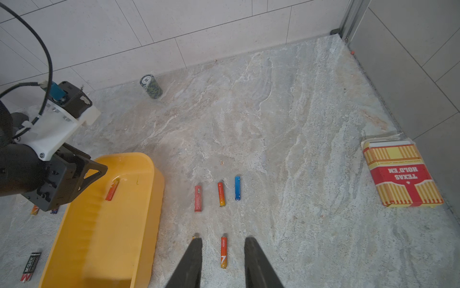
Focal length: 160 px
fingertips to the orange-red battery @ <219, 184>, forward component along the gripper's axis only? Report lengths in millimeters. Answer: approximately 201 millimeters
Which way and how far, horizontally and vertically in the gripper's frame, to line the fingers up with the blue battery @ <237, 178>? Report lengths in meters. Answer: 0.026 meters right / 0.099 meters down
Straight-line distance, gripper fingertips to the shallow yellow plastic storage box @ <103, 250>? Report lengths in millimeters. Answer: approximately 355 millimeters
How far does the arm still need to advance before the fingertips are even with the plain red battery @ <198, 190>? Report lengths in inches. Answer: approximately 7.7 inches
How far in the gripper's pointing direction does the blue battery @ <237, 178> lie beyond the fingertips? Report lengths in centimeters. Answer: approximately 20.4 centimeters
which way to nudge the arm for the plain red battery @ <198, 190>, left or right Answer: left
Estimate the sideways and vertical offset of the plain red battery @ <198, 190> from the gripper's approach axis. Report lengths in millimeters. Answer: 50 millimeters left / 121 millimeters down
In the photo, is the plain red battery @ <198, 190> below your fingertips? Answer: no
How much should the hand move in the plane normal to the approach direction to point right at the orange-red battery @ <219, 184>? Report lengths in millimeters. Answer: 9 millimeters left / 110 millimeters down
